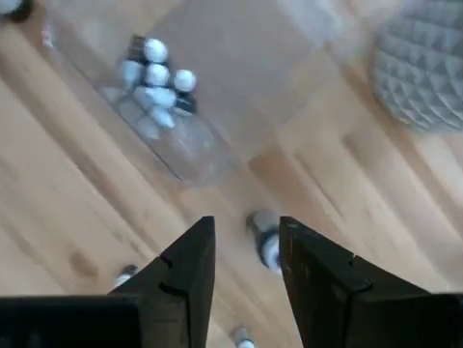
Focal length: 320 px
With depth held fixed, what translation aligns the gripper with the white cap at (155, 51)? Reply in plain English.
Getting the TCP in line with the white cap at (155, 51) takes 6.8 centimeters to the left and 6.1 centimeters up.
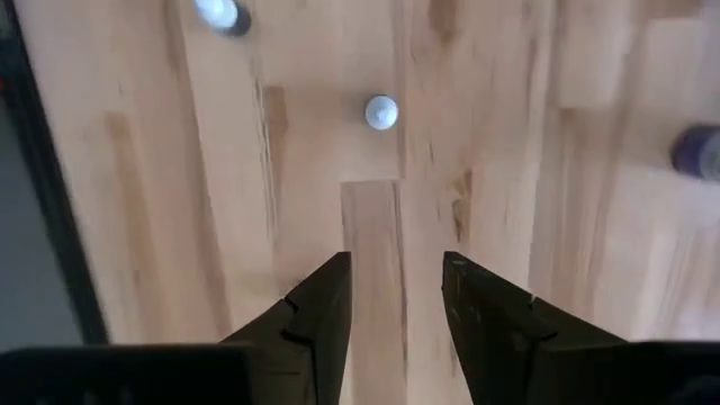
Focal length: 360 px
With depth held fixed, what translation aligns the gripper with the small bottle at (695, 151)? Reply in plain English.
Getting the TCP in line with the small bottle at (695, 151) takes 20.0 centimeters to the right and 0.7 centimeters up.
